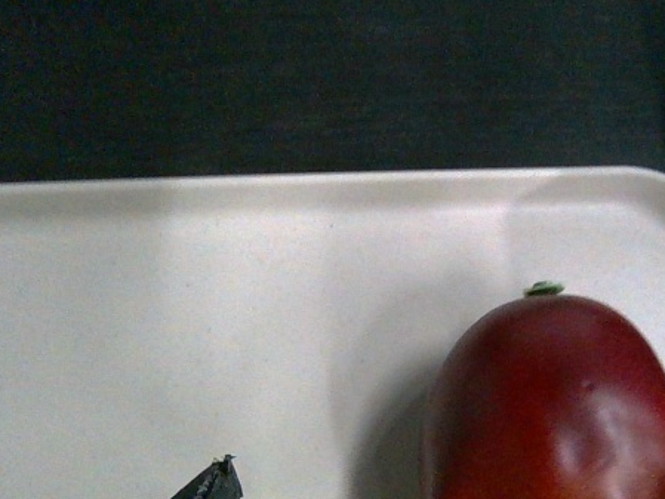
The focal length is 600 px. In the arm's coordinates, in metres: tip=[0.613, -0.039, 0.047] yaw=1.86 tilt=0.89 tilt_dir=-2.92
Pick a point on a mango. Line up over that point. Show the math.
Mango: pixel (587, 498)
Spot straight below the gripper: (467, 474)
Offset right in the image ≈ 0.020 m
Offset up in the image ≈ -0.005 m
Image right, in the arm's axes = (cos(yaw), sin(yaw)) = (cos(1.86), sin(1.86)) = (-0.285, 0.958)
Image up, in the arm's axes = (-sin(yaw), cos(yaw)) = (-0.958, -0.285)
Move = offset right × image right + offset up × image up = 0.020 × (-0.285, 0.958) + (-0.005) × (-0.958, -0.285) = (-0.001, 0.021) m
Goal = tip + move = (0.613, -0.039) + (-0.001, 0.021) = (0.612, -0.018) m
Length of the move = √((-0.001)² + 0.021²) = 0.021 m
Lined up before the move (within 0.02 m)? 0.021 ≥ 0.02, so no
